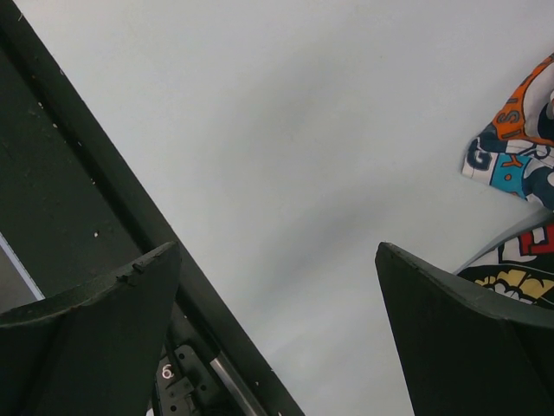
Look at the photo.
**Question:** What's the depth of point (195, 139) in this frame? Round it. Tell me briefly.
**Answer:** About 36 cm from the camera.

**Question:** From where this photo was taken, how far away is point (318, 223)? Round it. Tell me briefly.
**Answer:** I'd estimate 36 cm.

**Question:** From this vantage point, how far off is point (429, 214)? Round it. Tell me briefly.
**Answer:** I'd estimate 35 cm.

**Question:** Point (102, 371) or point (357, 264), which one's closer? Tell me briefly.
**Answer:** Should be point (102, 371).

